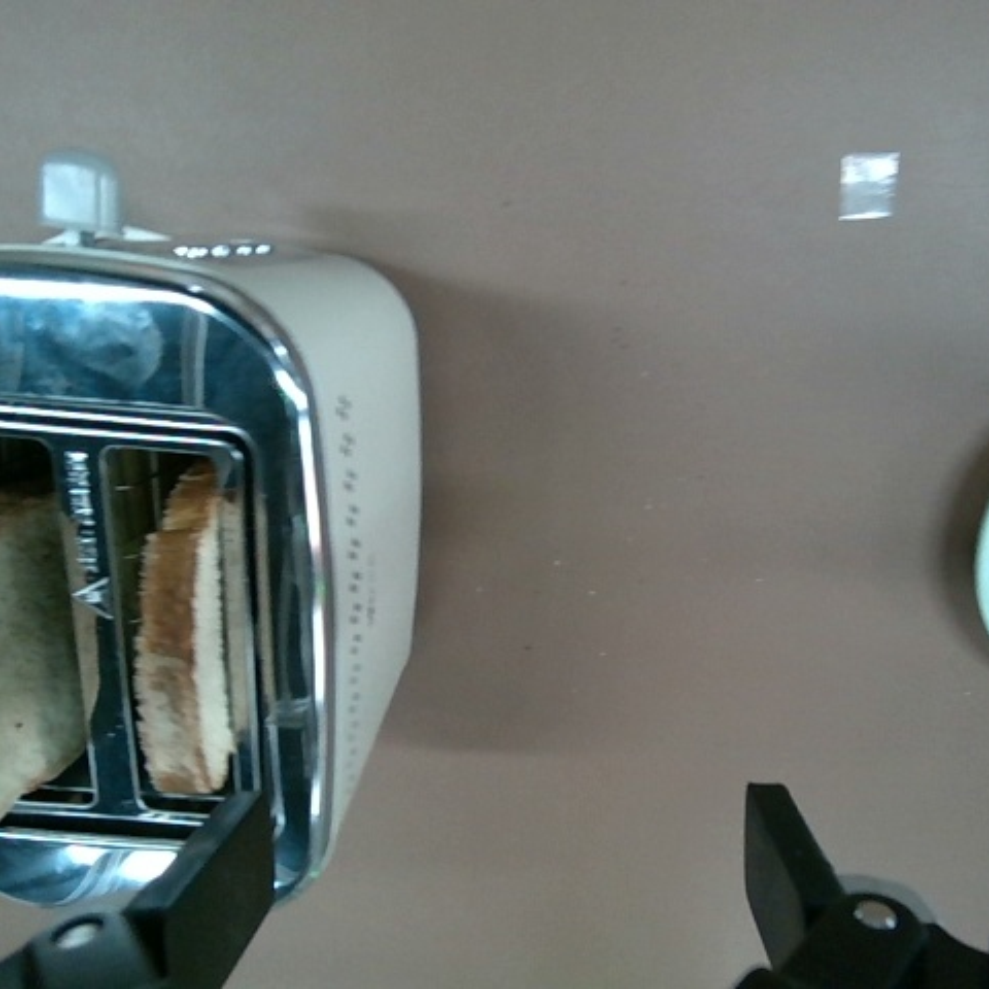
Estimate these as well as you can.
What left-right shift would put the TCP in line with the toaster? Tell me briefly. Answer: Probably 0.130m left.
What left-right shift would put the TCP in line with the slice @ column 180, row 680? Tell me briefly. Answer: Probably 0.100m left.
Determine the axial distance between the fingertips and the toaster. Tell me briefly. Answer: About 0.078m.
